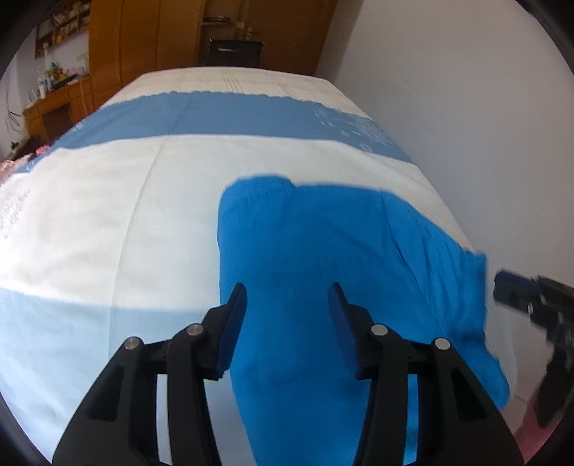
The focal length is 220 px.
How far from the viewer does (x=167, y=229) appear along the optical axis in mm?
236

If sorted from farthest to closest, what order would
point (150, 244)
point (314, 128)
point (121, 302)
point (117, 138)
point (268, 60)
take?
point (268, 60), point (314, 128), point (117, 138), point (150, 244), point (121, 302)

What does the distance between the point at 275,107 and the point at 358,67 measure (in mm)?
1545

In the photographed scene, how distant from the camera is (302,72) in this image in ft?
7.099

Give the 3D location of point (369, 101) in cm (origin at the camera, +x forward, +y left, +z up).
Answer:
(137.8, -61.7, 102.1)

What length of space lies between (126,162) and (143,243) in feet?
0.614

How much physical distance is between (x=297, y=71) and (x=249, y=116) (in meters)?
2.402

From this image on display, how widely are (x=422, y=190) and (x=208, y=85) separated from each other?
2.352 ft

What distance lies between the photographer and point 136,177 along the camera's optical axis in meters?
0.273

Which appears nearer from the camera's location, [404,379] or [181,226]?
[404,379]

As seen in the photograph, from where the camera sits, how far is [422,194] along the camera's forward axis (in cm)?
42.0

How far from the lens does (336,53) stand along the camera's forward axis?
5.522 ft

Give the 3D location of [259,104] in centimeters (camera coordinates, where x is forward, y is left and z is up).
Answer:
(51.6, 7.7, 35.0)

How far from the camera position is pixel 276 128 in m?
0.440

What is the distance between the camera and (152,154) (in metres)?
0.312

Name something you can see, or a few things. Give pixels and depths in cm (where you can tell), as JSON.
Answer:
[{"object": "bright blue padded jacket", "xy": [333, 258]}, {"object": "white wall", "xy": [466, 89]}, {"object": "bed", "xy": [107, 222], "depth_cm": 21.4}]

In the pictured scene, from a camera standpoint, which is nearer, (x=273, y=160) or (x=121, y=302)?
(x=121, y=302)

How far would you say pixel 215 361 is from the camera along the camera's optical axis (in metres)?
0.063
